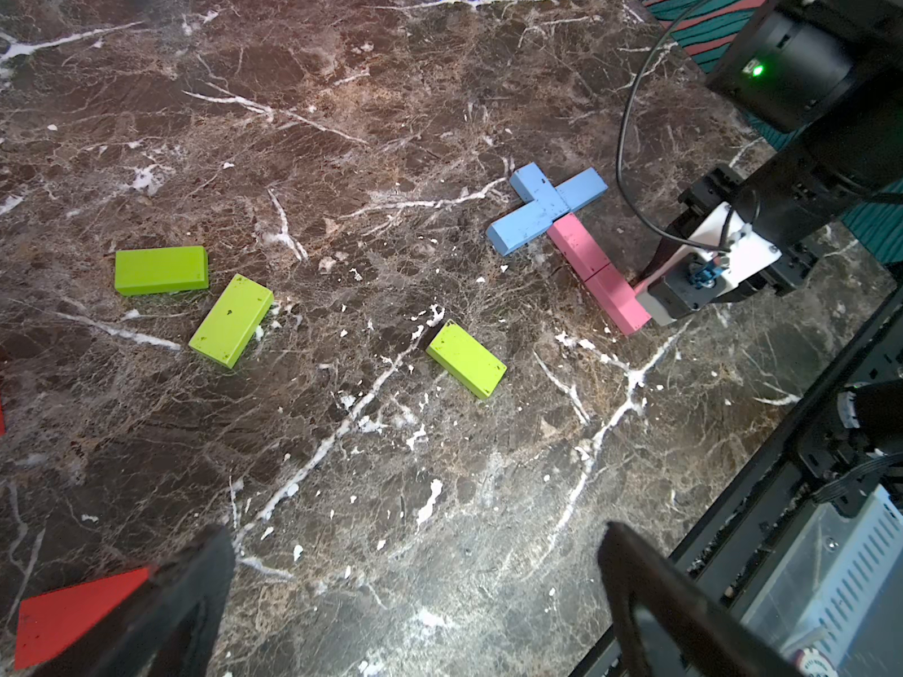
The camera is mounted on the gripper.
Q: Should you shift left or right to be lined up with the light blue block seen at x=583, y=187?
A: right
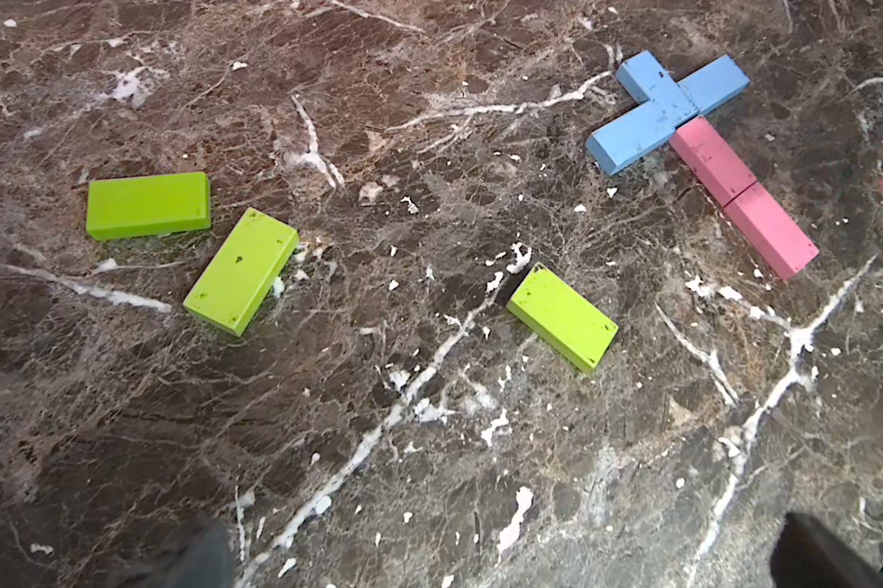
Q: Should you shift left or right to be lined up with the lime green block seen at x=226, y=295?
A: left
